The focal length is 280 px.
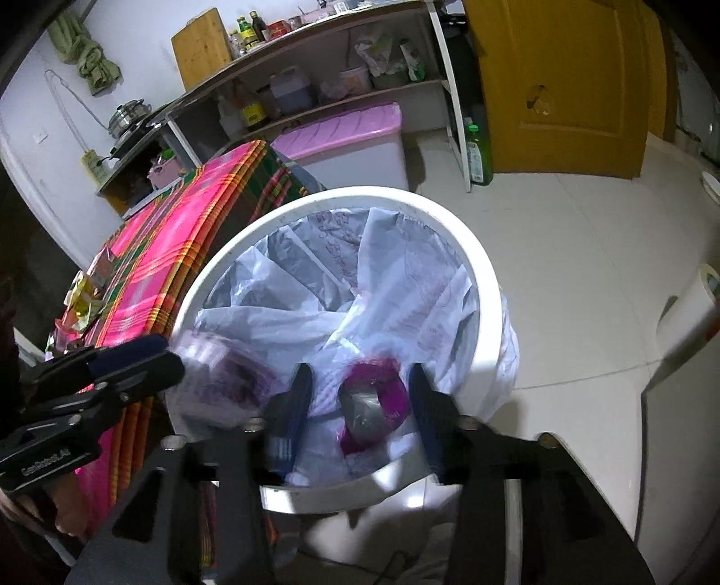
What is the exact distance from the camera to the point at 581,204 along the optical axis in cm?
73.2

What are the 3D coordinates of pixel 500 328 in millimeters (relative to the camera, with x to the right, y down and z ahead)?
(71, 13, 126)

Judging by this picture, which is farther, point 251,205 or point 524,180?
point 524,180

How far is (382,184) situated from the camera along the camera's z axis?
0.907 m

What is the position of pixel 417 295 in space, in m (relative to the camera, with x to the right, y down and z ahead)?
(0.053, -0.007, 0.244)

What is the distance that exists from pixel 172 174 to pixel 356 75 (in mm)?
880

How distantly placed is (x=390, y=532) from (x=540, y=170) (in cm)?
129.7

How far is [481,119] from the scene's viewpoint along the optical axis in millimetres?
788

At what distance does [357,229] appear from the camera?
252 mm

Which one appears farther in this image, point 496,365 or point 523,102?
point 523,102

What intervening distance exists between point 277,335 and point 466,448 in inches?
9.77

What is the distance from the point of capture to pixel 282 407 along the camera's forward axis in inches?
3.37

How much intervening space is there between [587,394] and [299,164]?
1054 millimetres

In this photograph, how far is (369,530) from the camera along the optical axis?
440 mm

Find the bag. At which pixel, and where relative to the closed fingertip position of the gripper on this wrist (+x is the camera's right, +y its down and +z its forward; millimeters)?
(360, 288), offset (1, -52, 178)

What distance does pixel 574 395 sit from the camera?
45.4 centimetres

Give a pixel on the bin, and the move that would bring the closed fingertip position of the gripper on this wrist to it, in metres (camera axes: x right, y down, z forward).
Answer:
[486,315], offset (0.065, -0.030, 0.002)

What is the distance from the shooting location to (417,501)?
45.3 centimetres

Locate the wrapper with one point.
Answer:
(373, 400)

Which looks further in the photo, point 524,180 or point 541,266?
point 524,180

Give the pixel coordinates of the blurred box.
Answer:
(225,377)
